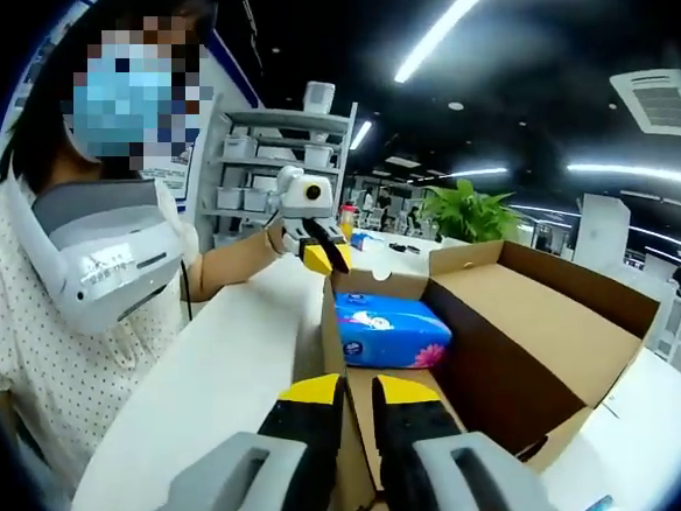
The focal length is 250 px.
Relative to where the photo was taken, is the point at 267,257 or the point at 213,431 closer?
the point at 213,431

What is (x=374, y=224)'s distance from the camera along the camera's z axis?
5556mm

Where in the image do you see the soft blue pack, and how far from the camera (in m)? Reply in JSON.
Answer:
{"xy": [390, 329], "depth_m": 0.245}

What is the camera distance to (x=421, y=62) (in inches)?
74.37

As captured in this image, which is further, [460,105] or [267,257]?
[460,105]

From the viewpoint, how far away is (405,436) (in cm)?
6.0

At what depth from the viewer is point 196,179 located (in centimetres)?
205.4

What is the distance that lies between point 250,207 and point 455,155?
13.305 ft

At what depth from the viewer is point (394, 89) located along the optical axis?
8.870ft

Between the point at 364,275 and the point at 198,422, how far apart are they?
26.9 cm

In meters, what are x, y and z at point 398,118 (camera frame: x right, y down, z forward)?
(0.929, -2.273, 3.529)

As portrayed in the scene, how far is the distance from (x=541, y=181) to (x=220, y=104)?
562.2 cm

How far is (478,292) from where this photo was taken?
27.3cm

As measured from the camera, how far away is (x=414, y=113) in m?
3.235

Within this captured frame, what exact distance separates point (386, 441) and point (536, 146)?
4.314m

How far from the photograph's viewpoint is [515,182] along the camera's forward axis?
4.187 m

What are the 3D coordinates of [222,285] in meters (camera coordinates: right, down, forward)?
(-0.229, 0.055, 0.433)

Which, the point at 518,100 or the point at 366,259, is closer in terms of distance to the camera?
the point at 366,259
